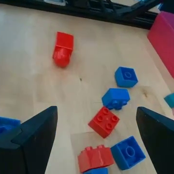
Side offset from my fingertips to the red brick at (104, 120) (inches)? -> 0.7 inches to the right, roughly.
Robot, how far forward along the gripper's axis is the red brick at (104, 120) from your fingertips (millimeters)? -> Around 95 millimeters forward.
